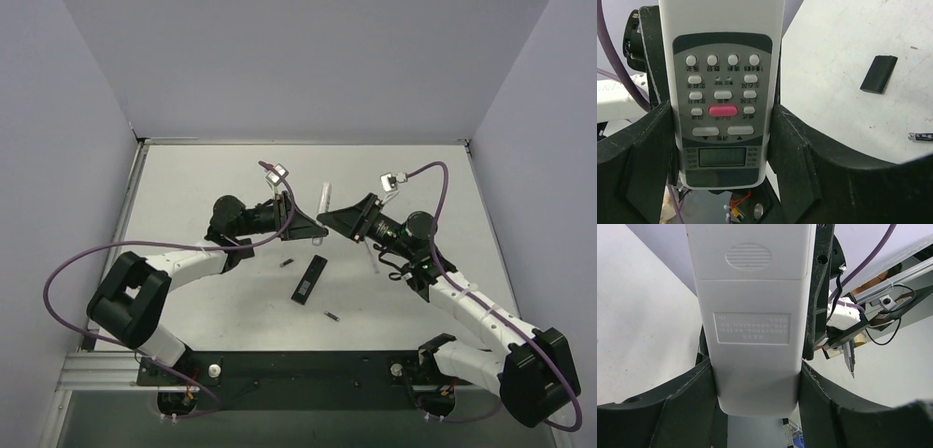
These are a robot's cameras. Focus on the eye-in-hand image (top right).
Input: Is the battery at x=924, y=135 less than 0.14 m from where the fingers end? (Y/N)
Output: N
